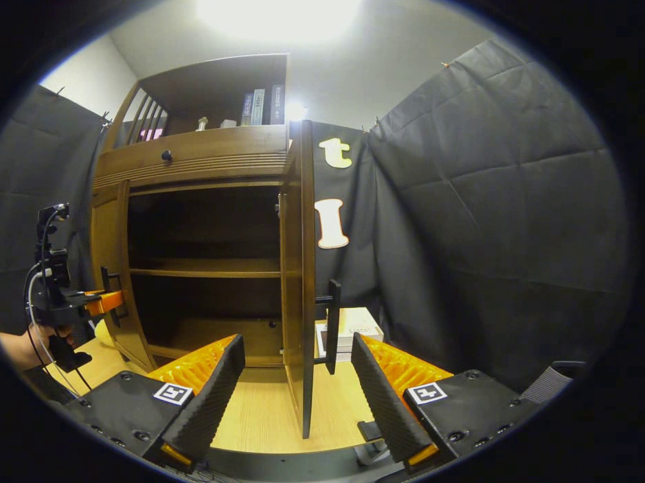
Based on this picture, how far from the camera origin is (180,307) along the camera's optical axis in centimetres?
75.0

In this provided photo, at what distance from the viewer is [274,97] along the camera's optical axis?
568 millimetres

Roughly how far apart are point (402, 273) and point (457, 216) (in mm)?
444

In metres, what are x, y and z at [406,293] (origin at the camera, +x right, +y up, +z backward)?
(0.419, -0.287, -1.002)

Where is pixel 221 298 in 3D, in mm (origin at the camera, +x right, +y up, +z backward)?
(-398, -258, -788)

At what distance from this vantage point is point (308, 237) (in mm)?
186

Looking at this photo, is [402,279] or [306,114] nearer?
[402,279]

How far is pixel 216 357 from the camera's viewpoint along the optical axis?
10.4cm

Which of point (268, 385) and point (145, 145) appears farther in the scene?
point (268, 385)

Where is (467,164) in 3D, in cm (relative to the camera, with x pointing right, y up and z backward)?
(53.9, 31.8, -63.6)

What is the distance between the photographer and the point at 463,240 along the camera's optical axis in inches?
27.39

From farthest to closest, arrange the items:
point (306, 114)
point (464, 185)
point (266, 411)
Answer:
point (306, 114), point (464, 185), point (266, 411)

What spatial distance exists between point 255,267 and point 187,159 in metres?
0.339

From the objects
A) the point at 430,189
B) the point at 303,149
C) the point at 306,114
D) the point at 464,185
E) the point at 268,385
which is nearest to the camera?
the point at 303,149

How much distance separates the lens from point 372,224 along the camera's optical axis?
4.227 feet

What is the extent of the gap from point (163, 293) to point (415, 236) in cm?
116.0

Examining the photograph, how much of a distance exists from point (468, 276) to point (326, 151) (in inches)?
44.46

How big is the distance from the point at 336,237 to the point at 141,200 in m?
0.984

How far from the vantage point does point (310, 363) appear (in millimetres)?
193

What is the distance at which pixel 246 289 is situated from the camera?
2.636ft

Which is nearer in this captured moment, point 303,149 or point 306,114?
point 303,149

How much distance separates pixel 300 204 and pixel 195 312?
2.801 ft

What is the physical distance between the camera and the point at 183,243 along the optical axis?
0.717 meters
